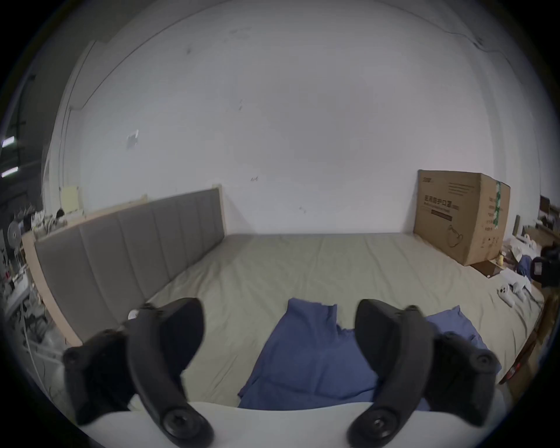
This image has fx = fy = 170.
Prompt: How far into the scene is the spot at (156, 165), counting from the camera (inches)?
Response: 47.1 inches

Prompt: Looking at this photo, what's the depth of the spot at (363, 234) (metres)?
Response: 1.067 metres

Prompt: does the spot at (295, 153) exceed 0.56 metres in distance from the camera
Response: yes

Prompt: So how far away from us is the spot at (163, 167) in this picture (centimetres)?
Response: 119.4 centimetres

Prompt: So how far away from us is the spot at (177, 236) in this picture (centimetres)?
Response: 68.1 centimetres

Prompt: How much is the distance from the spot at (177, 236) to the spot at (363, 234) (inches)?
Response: 44.7 inches

